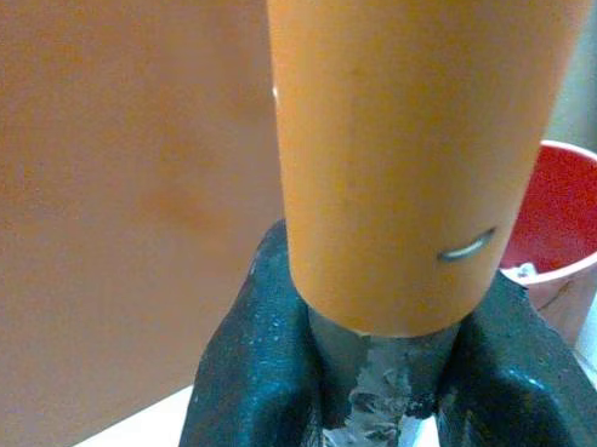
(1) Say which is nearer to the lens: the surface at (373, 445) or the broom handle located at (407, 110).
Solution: The broom handle located at (407, 110), I think.
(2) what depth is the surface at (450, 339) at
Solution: 6.7cm.
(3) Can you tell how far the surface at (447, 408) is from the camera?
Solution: About 7.1cm.
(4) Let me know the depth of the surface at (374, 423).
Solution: Somewhere near 7.5cm.
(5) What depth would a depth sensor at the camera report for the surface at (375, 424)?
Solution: The depth is 7.5cm.
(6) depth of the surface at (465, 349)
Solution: Depth: 6.5cm.
